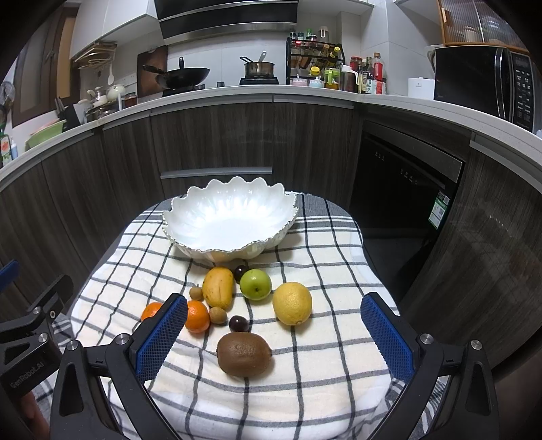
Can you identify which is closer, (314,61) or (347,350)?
(347,350)

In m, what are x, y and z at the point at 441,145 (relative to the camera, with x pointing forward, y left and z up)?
(0.332, -0.386, 0.202)

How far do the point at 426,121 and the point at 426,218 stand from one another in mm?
252

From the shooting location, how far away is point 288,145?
2.880 ft

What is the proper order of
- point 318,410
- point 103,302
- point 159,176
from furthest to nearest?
point 159,176 > point 103,302 > point 318,410

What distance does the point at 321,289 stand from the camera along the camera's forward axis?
328 mm

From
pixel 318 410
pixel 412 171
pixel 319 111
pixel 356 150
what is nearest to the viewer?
pixel 318 410

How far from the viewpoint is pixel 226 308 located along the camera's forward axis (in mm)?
289

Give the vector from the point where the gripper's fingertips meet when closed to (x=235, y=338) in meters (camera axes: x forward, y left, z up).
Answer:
(0.083, 0.045, -0.083)

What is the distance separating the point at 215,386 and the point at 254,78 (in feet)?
3.953

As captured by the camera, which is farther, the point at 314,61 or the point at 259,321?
the point at 314,61

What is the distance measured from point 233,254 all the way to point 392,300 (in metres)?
0.278

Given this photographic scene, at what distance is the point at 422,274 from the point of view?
44.1cm

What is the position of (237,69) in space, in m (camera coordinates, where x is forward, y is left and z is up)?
(1.066, 0.243, 1.095)

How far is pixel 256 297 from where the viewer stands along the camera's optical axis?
29.7 cm

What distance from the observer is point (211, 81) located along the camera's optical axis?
3.623 ft

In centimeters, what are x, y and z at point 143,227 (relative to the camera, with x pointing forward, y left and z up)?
(46.3, 33.8, 1.4)

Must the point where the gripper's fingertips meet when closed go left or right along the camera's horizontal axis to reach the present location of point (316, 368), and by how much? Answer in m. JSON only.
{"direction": "right", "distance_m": 0.053}

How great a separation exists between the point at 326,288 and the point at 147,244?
0.387 metres

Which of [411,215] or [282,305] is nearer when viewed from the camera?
[282,305]

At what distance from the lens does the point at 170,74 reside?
75.1 centimetres

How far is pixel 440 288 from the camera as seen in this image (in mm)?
361

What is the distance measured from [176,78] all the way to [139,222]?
85.6 cm

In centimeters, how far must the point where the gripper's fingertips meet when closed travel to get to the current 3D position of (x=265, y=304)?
19.3

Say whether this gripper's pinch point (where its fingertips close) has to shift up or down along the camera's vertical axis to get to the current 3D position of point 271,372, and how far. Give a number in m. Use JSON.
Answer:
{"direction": "down", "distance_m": 0.135}

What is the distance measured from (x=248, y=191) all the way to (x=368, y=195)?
0.531 metres

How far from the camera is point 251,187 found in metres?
0.522
